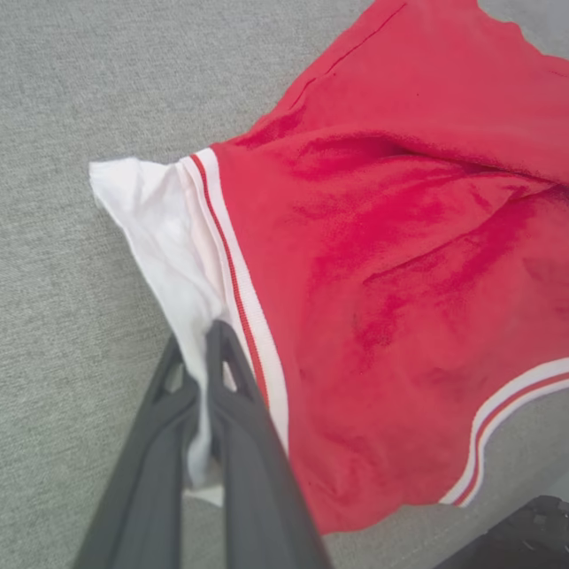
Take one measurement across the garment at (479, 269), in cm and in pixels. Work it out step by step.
Actual span ≈ 23.0 cm
Endpoints: (318, 58), (568, 386)
Apparent span = √((568 - 318)² + (386 - 58)²) = 412 px
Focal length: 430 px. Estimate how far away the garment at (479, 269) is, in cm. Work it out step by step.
Distance = focal length × actual span / apparent span = 430 × 23.0 / 412 = 24.0 cm
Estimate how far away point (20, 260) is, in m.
0.18
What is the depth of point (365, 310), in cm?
20.1
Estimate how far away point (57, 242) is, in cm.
18.3
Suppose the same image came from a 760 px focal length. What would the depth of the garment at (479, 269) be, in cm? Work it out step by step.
Distance = focal length × actual span / apparent span = 760 × 23.0 / 412 = 42.4 cm
